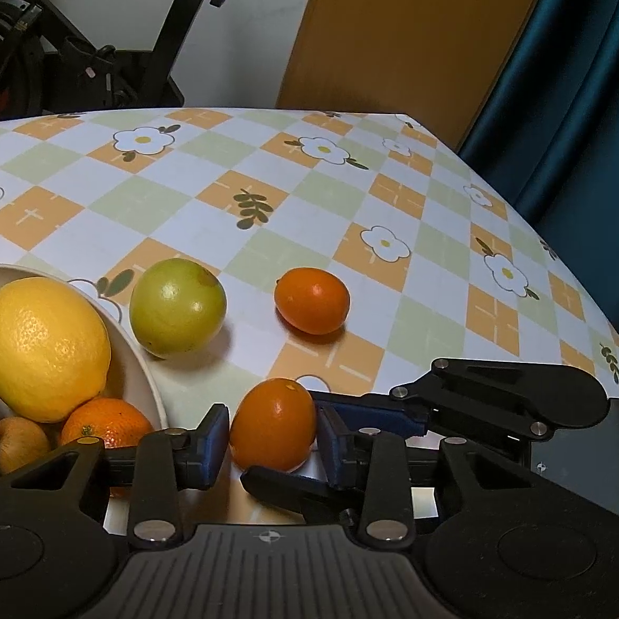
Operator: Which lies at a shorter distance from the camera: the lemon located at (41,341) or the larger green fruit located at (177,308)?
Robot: The lemon.
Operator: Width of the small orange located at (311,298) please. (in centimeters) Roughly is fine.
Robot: 4 cm.
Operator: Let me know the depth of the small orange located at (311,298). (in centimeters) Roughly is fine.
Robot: 20 cm.
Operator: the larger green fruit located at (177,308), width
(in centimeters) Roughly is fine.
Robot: 4 cm.
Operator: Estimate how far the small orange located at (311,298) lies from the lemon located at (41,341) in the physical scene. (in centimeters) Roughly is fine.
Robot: 13 cm.
